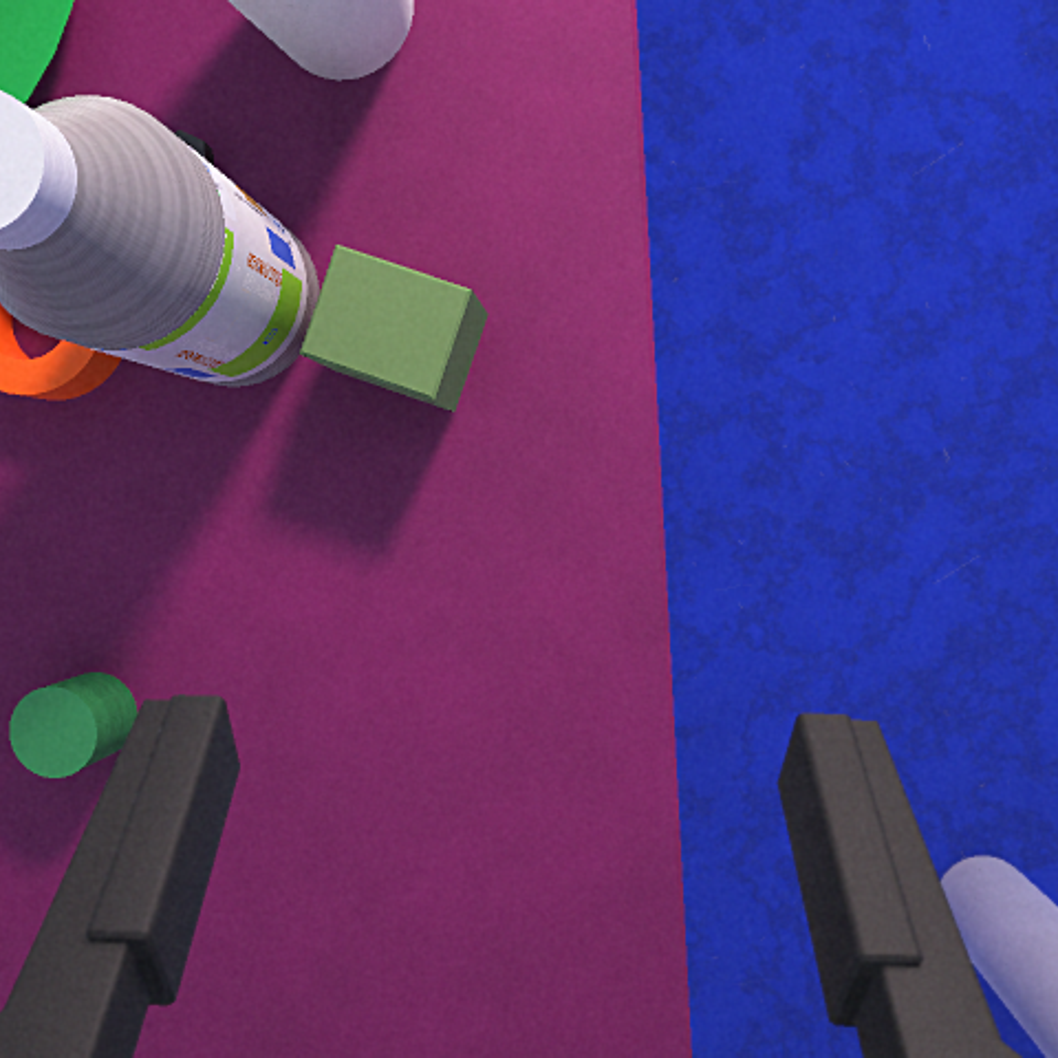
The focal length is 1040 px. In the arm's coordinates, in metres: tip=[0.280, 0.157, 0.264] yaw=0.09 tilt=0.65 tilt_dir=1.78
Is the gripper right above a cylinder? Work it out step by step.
Cylinder: at (71, 724)
Going straight down, the gripper lands at: (570, 595)
Gap right in the picture ~ -0.159 m
Gap up in the picture ~ -0.045 m
Picture right, in the arm's axes = (cos(yaw), sin(yaw)) = (cos(0.09), sin(0.09)) = (0.996, 0.090)
Picture up, in the arm's axes = (-sin(yaw), cos(yaw)) = (-0.090, 0.996)
Move = gap right * picture right + gap up * picture up = -0.159 * (0.996, 0.090) + (-0.045) * (-0.090, 0.996) = (-0.154, -0.059) m
New position = tip + move = (0.280, 0.157) + (-0.154, -0.059) = (0.126, 0.098) m
Distance to move = sqrt((-0.154)**2 + (-0.059)**2) = 0.165 m
Lined up (within 0.02 m)? 0.165 >= 0.02, so no
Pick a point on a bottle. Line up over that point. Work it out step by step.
Bottle: at (113, 234)
Going straight down, the gripper lands at: (570, 595)
Gap right in the picture ~ -0.101 m
Gap up in the picture ~ 0.089 m
Picture right, in the arm's axes = (cos(yaw), sin(yaw)) = (cos(0.09), sin(0.09)) = (0.996, 0.090)
Picture up, in the arm's axes = (-sin(yaw), cos(yaw)) = (-0.090, 0.996)
Move = gap right * picture right + gap up * picture up = -0.101 * (0.996, 0.090) + 0.089 * (-0.090, 0.996) = (-0.109, 0.080) m
New position = tip + move = (0.280, 0.157) + (-0.109, 0.080) = (0.171, 0.237) m
Distance to move = sqrt((-0.109)**2 + 0.080**2) = 0.135 m
Lined up already (within 0.02 m)? 0.135 >= 0.02, so no
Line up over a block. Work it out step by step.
Block: at (395, 327)
Going straight down, the gripper lands at: (570, 595)
Gap right in the picture ~ -0.052 m
Gap up in the picture ~ 0.081 m
Picture right, in the arm's axes = (cos(yaw), sin(yaw)) = (cos(0.09), sin(0.09)) = (0.996, 0.090)
Picture up, in the arm's axes = (-sin(yaw), cos(yaw)) = (-0.090, 0.996)
Move = gap right * picture right + gap up * picture up = -0.052 * (0.996, 0.090) + 0.081 * (-0.090, 0.996) = (-0.059, 0.076) m
New position = tip + move = (0.280, 0.157) + (-0.059, 0.076) = (0.221, 0.233) m
Distance to move = sqrt((-0.059)**2 + 0.076**2) = 0.096 m
Lined up already (within 0.02 m)? 0.096 >= 0.02, so no
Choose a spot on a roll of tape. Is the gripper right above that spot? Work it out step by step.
Roll of tape: at (3, 353)
Going straight down, the gripper lands at: (570, 595)
Gap right in the picture ~ -0.190 m
Gap up in the picture ~ 0.075 m
Picture right, in the arm's axes = (cos(yaw), sin(yaw)) = (cos(0.09), sin(0.09)) = (0.996, 0.090)
Picture up, in the arm's axes = (-sin(yaw), cos(yaw)) = (-0.090, 0.996)
Move = gap right * picture right + gap up * picture up = -0.190 * (0.996, 0.090) + 0.075 * (-0.090, 0.996) = (-0.196, 0.058) m
New position = tip + move = (0.280, 0.157) + (-0.196, 0.058) = (0.084, 0.215) m
Distance to move = sqrt((-0.196)**2 + 0.058**2) = 0.204 m
Lined up (within 0.02 m)? 0.204 >= 0.02, so no
